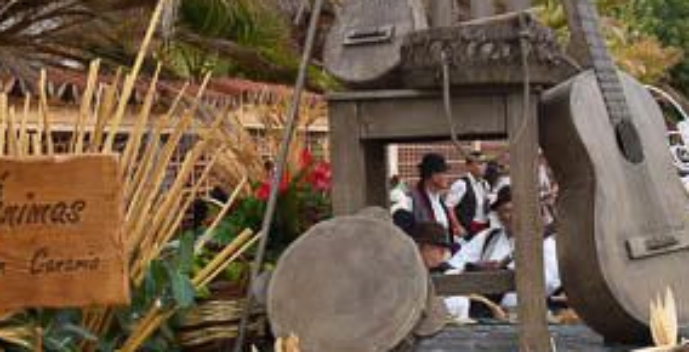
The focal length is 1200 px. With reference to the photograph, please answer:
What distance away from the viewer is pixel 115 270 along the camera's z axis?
2.56 metres

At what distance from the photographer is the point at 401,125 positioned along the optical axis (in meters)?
4.19

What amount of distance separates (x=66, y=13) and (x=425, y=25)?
505cm

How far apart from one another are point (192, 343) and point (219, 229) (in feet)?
1.98

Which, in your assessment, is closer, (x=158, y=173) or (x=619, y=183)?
(x=158, y=173)

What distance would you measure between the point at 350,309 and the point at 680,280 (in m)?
1.25

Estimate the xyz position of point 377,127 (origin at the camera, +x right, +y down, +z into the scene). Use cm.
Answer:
(12, -17, 424)

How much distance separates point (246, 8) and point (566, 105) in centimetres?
640

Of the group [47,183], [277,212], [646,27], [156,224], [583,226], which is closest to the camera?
[47,183]

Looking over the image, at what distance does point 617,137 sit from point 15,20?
581 centimetres

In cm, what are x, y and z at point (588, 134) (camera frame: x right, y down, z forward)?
(83, -14, 403)

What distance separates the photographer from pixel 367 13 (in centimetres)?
424

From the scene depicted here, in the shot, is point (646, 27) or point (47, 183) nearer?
point (47, 183)

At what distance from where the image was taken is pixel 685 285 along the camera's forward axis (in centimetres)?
422

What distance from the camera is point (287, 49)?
11.1m

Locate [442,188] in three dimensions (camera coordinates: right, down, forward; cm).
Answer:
(69, 8, 842)

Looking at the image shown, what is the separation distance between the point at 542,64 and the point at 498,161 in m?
8.66

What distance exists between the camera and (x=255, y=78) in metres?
11.8

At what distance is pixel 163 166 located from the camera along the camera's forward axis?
3362 millimetres

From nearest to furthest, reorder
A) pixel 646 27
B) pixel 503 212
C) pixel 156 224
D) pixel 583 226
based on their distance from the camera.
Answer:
1. pixel 156 224
2. pixel 583 226
3. pixel 503 212
4. pixel 646 27

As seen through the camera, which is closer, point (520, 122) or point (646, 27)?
point (520, 122)

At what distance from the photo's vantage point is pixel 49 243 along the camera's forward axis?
2.57 m

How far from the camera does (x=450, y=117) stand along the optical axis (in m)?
3.94
